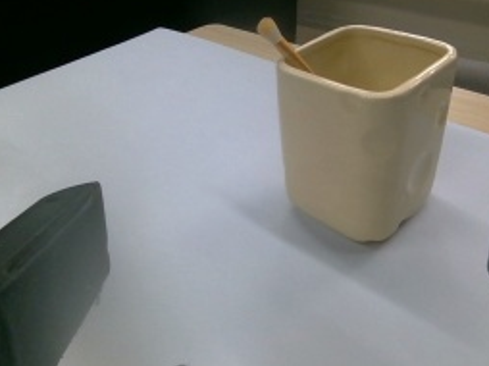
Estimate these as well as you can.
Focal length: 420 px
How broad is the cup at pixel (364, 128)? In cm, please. about 10.0 cm
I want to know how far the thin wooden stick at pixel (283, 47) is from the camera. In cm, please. about 23.5 cm
